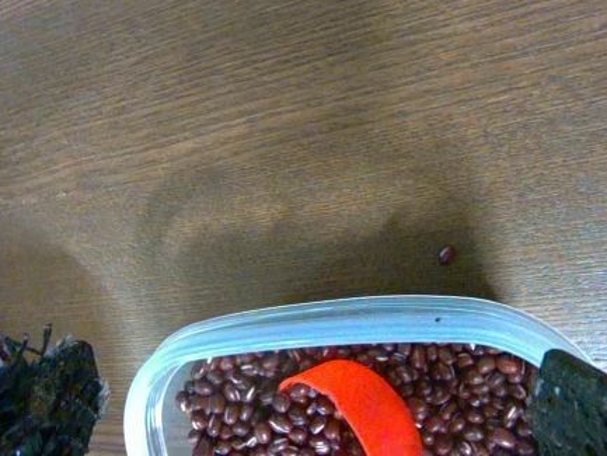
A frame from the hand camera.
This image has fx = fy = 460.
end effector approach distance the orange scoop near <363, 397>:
0.039 m
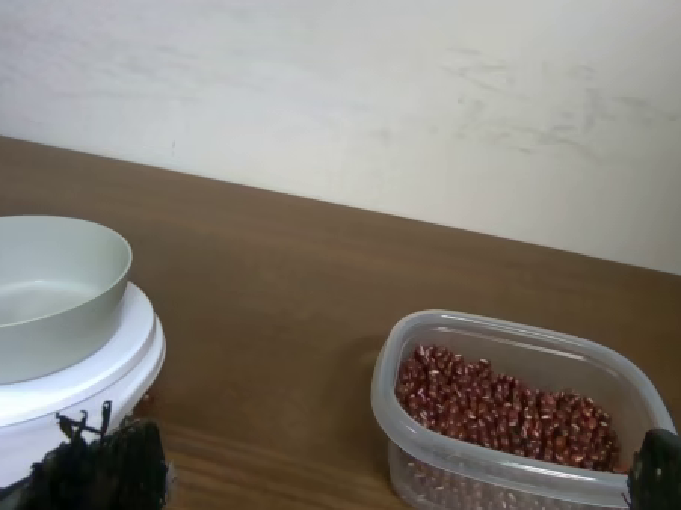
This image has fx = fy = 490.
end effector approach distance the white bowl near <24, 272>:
0.211 m
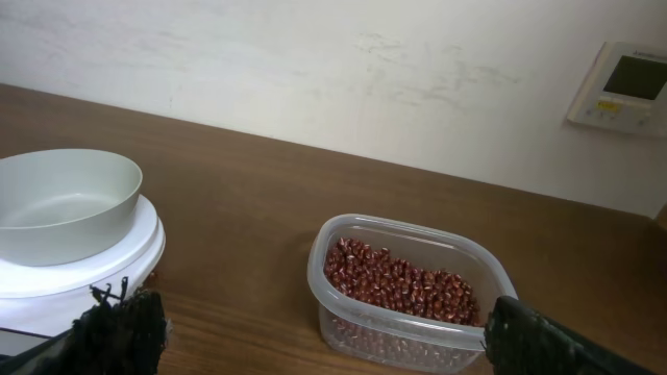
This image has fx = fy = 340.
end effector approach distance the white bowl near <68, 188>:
0.211 m
